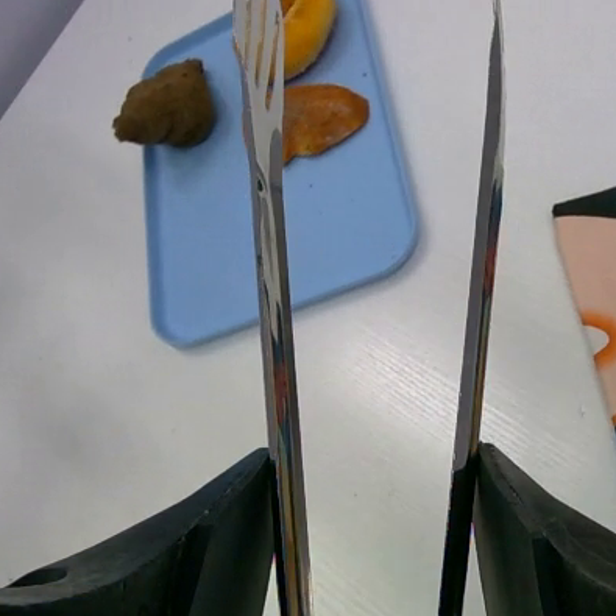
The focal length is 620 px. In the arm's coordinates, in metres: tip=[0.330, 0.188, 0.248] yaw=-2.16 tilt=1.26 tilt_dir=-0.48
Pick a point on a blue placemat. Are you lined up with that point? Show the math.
Blue placemat: pixel (351, 208)
Going straight down, the gripper lands at: (523, 544)
Gap right in the image ≈ -0.101 m
Gap up in the image ≈ 0.239 m
Image right, in the arm's axes = (cos(yaw), sin(yaw)) = (cos(-2.16), sin(-2.16)) = (-0.556, -0.831)
Image up, in the arm's axes = (-sin(yaw), cos(yaw)) = (0.831, -0.556)
Move = gap right × image right + gap up × image up = -0.101 × (-0.556, -0.831) + 0.239 × (0.831, -0.556) = (0.255, -0.049) m
Target = tip + move = (0.330, 0.188) + (0.255, -0.049) = (0.585, 0.139) m
Length of the move = √(0.255² + (-0.049)²) = 0.260 m
Lined up (within 0.02 m)? 0.260 ≥ 0.02, so no
